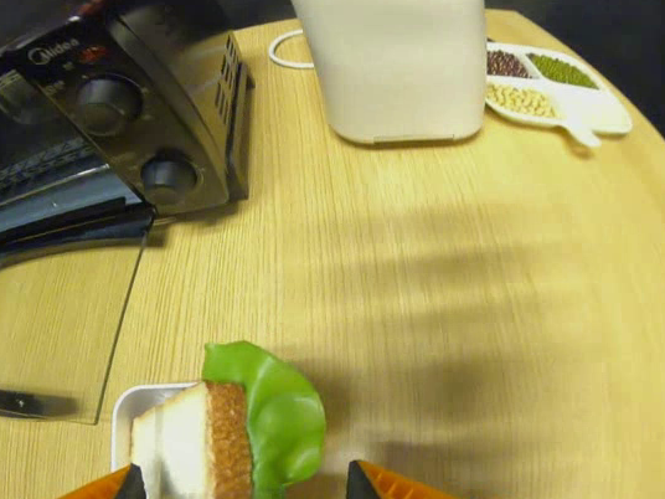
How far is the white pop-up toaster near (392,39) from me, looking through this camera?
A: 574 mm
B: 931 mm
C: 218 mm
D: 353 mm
C: 218 mm
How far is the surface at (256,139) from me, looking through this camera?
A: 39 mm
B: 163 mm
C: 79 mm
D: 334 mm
D: 334 mm
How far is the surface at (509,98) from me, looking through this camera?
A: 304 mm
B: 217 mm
A: 304 mm
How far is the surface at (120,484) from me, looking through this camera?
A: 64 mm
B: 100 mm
B: 100 mm
